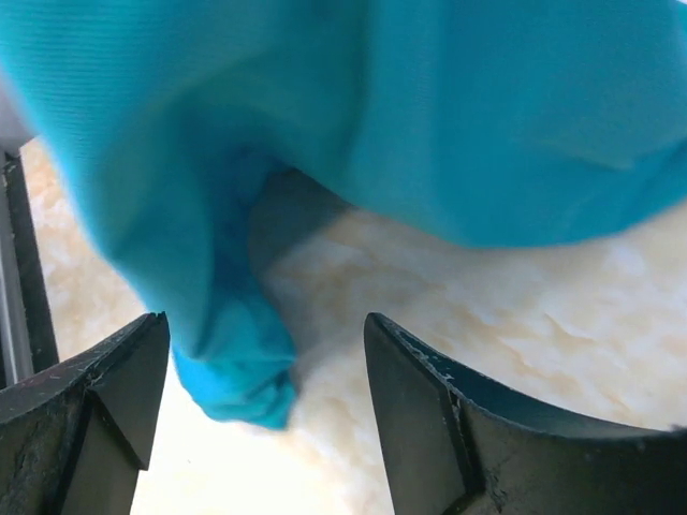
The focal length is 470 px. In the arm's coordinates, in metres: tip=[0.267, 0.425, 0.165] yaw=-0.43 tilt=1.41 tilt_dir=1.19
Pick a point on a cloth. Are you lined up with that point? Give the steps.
Cloth: pixel (516, 123)
Going straight down, the gripper lands at: (352, 417)
Error right in the image ≈ 0.096 m
Error up in the image ≈ 0.078 m
Image right, in the arm's axes = (cos(yaw), sin(yaw)) = (cos(-0.43), sin(-0.43)) = (0.909, -0.417)
Image up, in the arm's axes = (-sin(yaw), cos(yaw)) = (0.417, 0.909)
Move = error right × image right + error up × image up = 0.096 × (0.909, -0.417) + 0.078 × (0.417, 0.909) = (0.120, 0.031) m
New position = tip + move = (0.267, 0.425) + (0.120, 0.031) = (0.387, 0.456) m
Distance to move = √(0.120² + 0.031²) = 0.124 m
Lined up (within 0.02 m)? 0.124 ≥ 0.02, so no
